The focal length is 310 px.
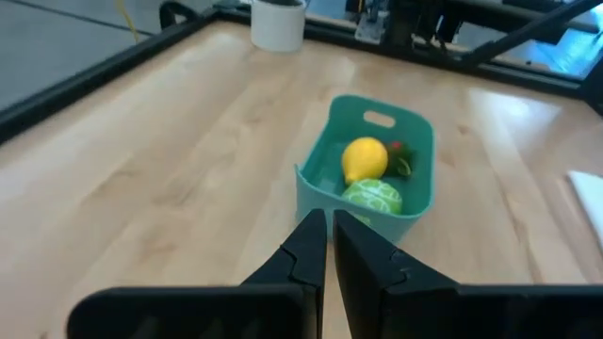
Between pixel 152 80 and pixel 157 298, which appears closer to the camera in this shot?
pixel 157 298

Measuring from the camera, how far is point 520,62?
2.004 feet

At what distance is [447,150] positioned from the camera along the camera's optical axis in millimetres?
375

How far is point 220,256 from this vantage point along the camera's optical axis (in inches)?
9.03

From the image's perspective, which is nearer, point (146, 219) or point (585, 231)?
point (146, 219)

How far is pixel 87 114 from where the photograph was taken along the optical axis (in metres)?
0.334

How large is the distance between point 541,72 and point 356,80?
38.7 centimetres

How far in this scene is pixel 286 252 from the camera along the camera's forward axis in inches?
2.84

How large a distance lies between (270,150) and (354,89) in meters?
0.201

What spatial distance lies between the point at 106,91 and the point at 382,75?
1.341ft

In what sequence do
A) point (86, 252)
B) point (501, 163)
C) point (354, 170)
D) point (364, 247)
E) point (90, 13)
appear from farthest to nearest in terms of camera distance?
1. point (90, 13)
2. point (501, 163)
3. point (354, 170)
4. point (86, 252)
5. point (364, 247)

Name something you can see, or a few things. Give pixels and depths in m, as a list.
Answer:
- yellow lemon [365,159]: 0.279 m
- light-green ball [372,197]: 0.237 m

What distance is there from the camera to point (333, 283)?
22.5 cm

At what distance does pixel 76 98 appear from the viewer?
348mm

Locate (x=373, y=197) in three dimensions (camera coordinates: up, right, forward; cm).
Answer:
(-1.9, 5.4, 23.7)

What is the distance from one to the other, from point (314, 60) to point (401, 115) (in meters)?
0.272

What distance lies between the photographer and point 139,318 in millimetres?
36

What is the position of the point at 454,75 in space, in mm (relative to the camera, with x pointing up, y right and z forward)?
(180, 280, 563)
